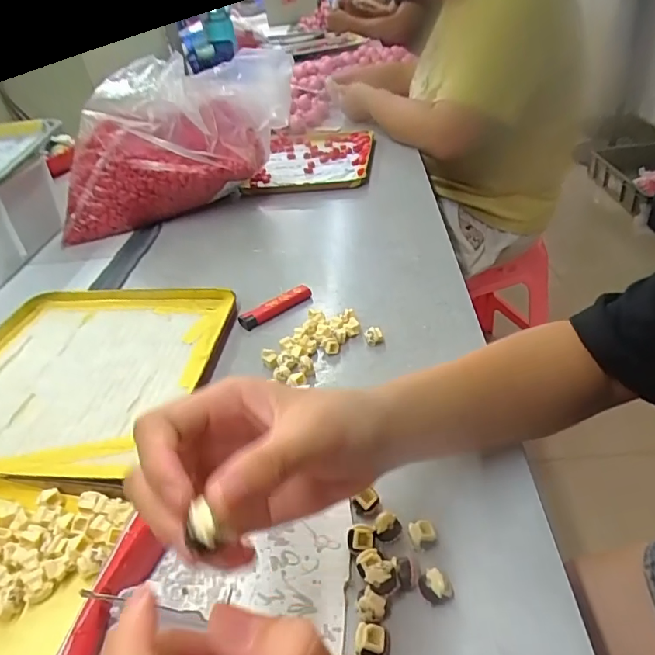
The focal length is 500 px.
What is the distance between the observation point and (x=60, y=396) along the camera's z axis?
1.412ft

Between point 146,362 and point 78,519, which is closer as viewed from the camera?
point 78,519

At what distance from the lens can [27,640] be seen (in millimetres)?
269

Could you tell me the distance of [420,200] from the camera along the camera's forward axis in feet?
2.473

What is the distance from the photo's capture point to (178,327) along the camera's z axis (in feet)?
1.592

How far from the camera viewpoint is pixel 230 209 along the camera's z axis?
28.20 inches

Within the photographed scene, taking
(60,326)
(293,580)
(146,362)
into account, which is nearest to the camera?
(293,580)

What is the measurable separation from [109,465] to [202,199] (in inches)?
16.99

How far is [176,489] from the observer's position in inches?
6.70

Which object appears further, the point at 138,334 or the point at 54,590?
the point at 138,334

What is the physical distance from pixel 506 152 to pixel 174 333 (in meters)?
0.802

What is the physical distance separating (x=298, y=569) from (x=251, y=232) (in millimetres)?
444

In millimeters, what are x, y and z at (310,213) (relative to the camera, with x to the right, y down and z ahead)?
(-23, -158, 683)

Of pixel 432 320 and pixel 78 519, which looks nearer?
pixel 78 519

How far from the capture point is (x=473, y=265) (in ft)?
3.233

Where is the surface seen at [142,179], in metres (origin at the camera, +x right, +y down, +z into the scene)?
(-0.239, -0.191, 0.641)

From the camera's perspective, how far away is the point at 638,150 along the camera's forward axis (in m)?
2.227

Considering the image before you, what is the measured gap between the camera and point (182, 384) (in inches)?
16.60

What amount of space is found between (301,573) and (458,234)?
0.801 metres

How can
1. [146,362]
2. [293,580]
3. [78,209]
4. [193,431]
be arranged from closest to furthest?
[193,431]
[293,580]
[146,362]
[78,209]

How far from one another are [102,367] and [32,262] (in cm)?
29.1

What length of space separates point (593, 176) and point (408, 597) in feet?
8.493

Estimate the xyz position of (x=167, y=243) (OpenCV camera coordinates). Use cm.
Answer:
(-20.8, -10.9, 64.4)
